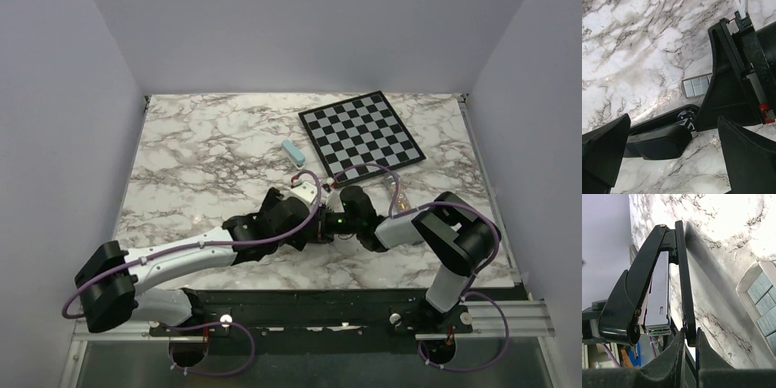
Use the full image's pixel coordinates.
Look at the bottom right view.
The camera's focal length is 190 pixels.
Euclidean distance, fingertips → the black stapler seen at (644, 285) in millimeters? Leave out the unit.
=> 59
The silver magazine seen at (657, 297) sideways from the fingers: how far in millimeters? Leave out the unit. Use signs: + is right.
=> -31
